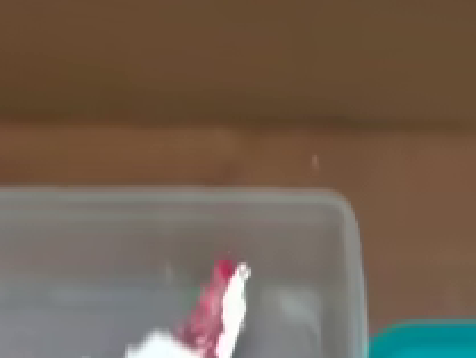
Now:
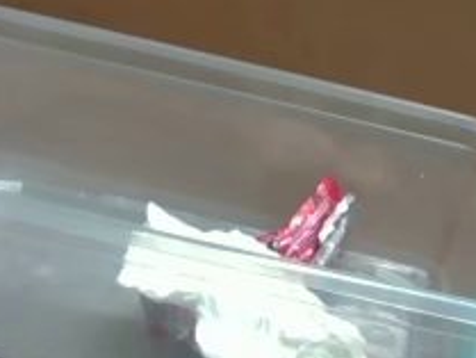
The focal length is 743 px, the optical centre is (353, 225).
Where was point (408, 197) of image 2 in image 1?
[291, 253]
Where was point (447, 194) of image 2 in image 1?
[320, 248]
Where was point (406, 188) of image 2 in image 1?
[287, 248]
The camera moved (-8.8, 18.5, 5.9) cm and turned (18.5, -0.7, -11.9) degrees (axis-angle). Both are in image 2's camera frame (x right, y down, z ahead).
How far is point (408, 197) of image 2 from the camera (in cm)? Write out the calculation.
In image 1: (291, 253)
Lens distortion: small
Without the rotation = (291, 253) rotated by (-18.5, 0.7, 11.9) degrees = (266, 489)
Parallax in y = 489 - 197 = 292 px
Pixels from centre = 489 - 225 = 264 px
Depth = (focal length * move down - pixels from centre * move ahead) / parallax = (743 * 18.5 - 264 * 5.9) / 292 = (13745.5 - 1557.6) / 292 = 12187.9 / 292 = 41.7 cm
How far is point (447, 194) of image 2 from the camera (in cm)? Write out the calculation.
In image 1: (320, 248)
Lens distortion: small
Without the rotation = (320, 248) rotated by (-18.5, 0.7, 11.9) degrees = (297, 490)
Parallax in y = 490 - 194 = 296 px
Pixels from centre = 490 - 225 = 265 px
Depth = (focal length * move down - pixels from centre * move ahead) / parallax = (743 * 18.5 - 265 * 5.9) / 296 = (13745.5 - 1563.5) / 296 = 12182 / 296 = 41.2 cm
